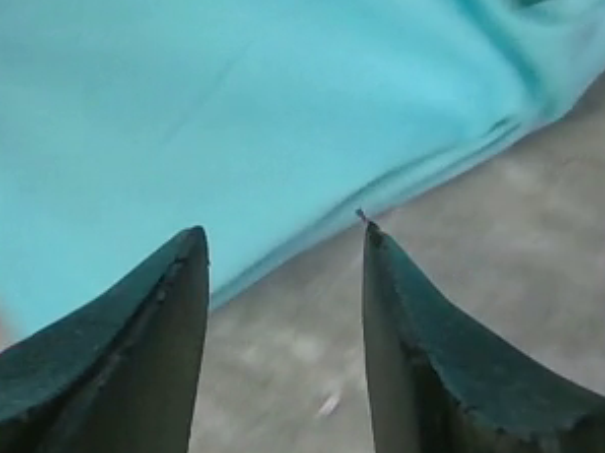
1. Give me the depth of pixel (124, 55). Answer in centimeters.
Its depth is about 22.0 centimeters.
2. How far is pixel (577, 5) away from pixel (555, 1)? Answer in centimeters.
Roughly 0.5 centimeters.
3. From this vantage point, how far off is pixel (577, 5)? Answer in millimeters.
I'd estimate 175 millimeters.
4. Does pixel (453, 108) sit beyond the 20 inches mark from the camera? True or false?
False
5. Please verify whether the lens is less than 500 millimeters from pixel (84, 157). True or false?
True
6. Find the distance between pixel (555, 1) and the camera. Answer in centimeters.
The camera is 17.7 centimeters from pixel (555, 1).
